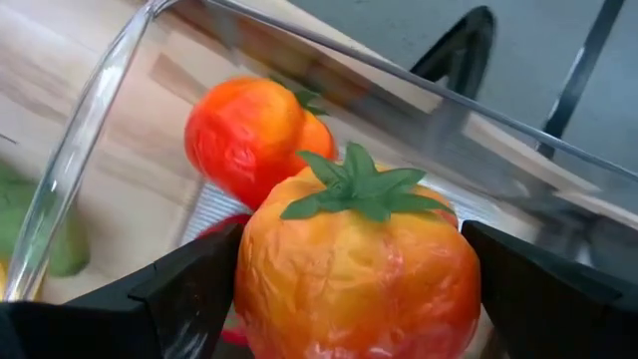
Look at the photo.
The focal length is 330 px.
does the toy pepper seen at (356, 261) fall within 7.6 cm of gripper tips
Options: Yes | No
Yes
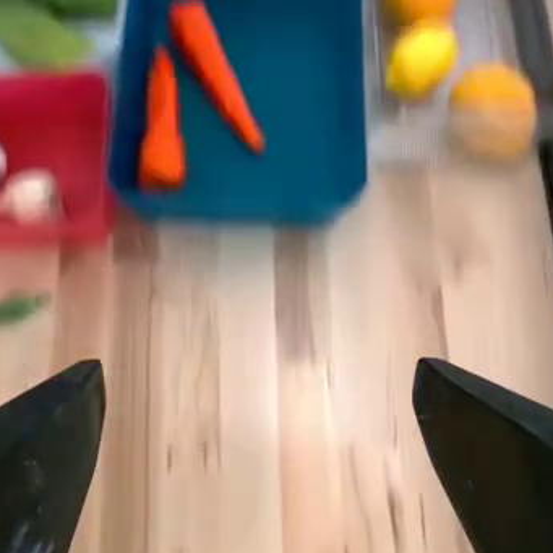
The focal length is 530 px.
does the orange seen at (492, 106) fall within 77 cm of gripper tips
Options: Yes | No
Yes
